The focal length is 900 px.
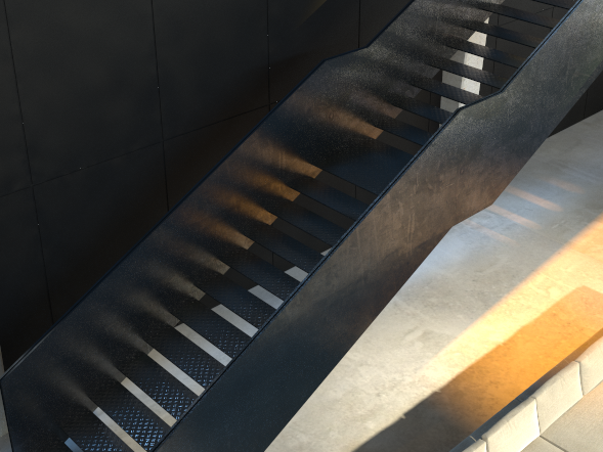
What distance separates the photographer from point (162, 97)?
8845 millimetres

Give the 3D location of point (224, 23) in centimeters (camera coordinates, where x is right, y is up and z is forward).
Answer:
(-78, 206, 901)

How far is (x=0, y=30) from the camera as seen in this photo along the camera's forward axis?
294 inches

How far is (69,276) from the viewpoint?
8921mm

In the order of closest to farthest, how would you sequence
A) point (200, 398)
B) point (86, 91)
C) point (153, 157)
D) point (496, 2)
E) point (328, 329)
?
point (200, 398)
point (328, 329)
point (86, 91)
point (153, 157)
point (496, 2)

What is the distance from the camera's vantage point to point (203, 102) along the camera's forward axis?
9.22 metres

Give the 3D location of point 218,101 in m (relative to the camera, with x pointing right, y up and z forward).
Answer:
(-0.86, 1.30, 9.35)

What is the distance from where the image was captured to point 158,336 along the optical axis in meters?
8.74

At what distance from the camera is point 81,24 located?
26.0ft

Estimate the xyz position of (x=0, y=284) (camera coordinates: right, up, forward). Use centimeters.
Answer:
(-273, -52, 843)

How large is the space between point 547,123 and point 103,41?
174 inches

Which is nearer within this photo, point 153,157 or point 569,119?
point 153,157

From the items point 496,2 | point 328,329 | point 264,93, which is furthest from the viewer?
point 496,2

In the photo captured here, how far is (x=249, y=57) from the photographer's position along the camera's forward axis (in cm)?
940

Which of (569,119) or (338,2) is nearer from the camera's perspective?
(338,2)

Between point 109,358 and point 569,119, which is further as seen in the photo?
point 569,119

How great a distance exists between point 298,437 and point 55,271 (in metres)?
2.80

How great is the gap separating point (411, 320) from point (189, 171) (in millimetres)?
3021

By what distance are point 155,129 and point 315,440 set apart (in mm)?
3378

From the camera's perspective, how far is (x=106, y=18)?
8.08 meters

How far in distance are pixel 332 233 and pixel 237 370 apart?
217 centimetres

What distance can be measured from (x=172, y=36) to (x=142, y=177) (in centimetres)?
145

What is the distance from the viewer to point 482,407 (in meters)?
8.99
